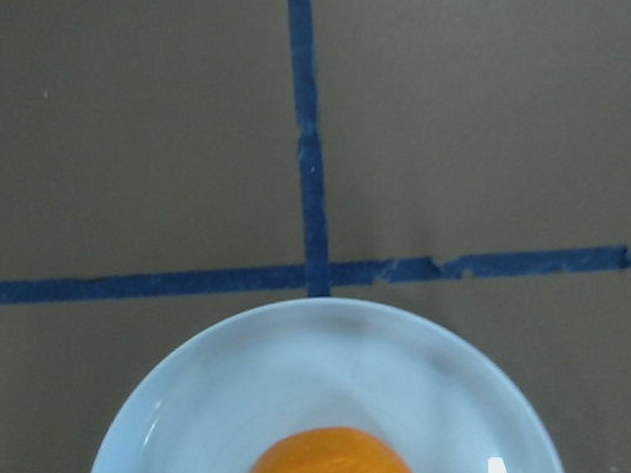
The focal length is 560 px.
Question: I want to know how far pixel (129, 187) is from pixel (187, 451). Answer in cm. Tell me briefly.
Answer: About 11.2 cm.

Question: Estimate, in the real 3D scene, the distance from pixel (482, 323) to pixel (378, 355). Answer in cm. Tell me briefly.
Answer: 4.6 cm or so.

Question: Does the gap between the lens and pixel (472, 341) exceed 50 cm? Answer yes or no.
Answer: No

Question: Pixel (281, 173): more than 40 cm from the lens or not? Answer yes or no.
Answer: No

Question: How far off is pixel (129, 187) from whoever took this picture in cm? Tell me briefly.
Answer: Roughly 23.7 cm.

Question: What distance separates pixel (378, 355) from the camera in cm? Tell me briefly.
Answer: 22.7 cm, roughly.

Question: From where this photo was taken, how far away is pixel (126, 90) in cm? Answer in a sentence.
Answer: It's roughly 23.8 cm from the lens.

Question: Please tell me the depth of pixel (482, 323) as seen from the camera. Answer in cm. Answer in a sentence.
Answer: I'd say 23.5 cm.

